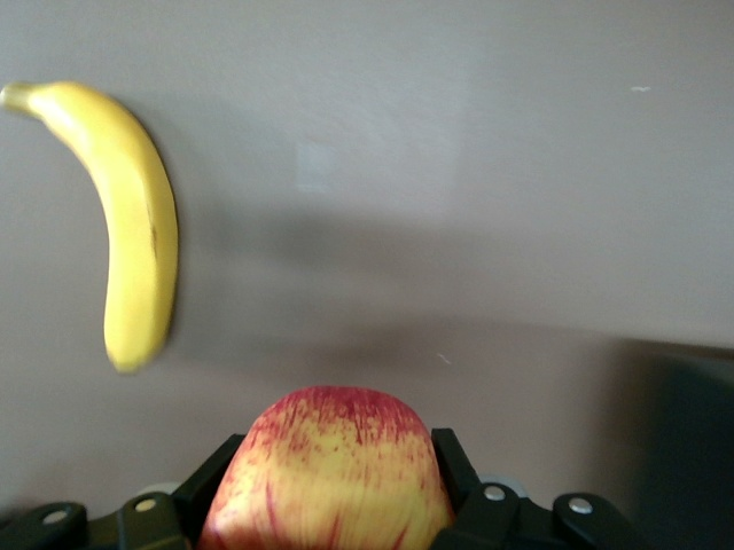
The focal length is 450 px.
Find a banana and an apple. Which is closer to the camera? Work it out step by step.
Banana: pixel (118, 154), depth ≈ 25.6 cm
Apple: pixel (333, 470), depth ≈ 12.2 cm
Comparison: 12.2 < 25.6
Answer: apple
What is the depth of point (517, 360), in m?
0.318
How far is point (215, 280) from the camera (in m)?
0.303
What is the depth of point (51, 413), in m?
0.326
